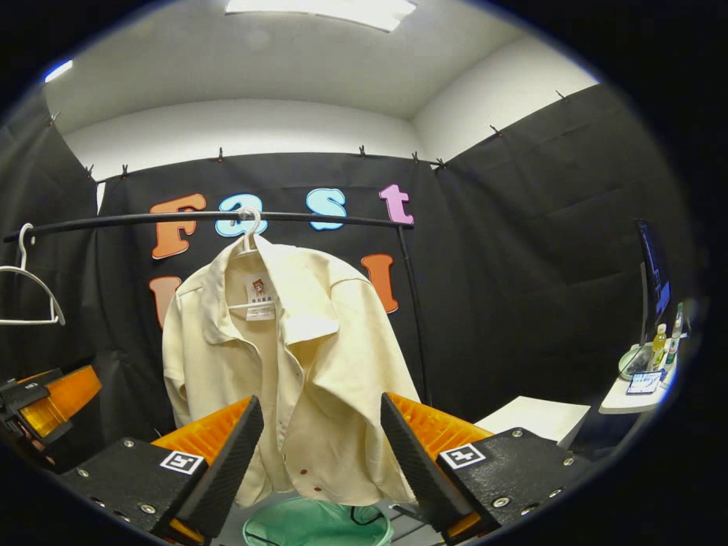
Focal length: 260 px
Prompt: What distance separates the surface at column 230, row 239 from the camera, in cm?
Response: Looks like 103.7 cm.

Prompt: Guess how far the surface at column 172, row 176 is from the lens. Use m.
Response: Around 0.982 m.

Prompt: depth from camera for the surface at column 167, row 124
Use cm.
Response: The surface at column 167, row 124 sits about 124.5 cm away.

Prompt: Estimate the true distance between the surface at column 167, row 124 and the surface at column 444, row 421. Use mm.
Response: My estimate is 2469 mm.

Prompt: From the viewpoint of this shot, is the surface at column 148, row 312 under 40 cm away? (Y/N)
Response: N

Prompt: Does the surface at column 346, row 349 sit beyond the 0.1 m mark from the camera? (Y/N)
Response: Y

